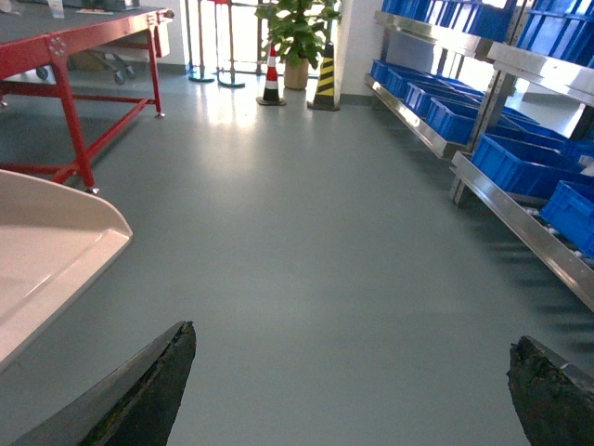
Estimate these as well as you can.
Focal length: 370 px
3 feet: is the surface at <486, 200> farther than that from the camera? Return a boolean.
True

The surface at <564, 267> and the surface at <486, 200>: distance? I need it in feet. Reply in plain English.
That's roughly 1.7 feet.

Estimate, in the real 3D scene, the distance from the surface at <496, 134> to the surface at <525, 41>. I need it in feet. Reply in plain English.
I'd say 2.2 feet.

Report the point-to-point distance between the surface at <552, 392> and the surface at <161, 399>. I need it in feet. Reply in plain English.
They're about 0.3 feet apart.

